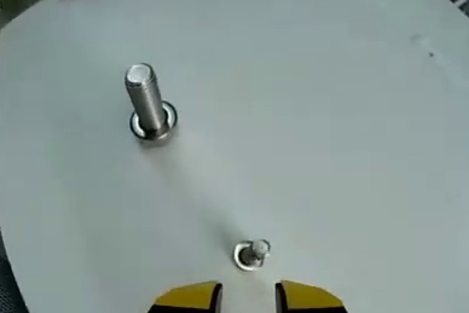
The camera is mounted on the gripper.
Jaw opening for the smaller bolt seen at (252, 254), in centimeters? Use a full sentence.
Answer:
The true width of the smaller bolt seen at (252, 254) is 2.4 cm.
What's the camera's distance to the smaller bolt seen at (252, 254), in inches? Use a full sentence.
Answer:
Relative to the camera, the smaller bolt seen at (252, 254) sits at a depth of 6.6 in.
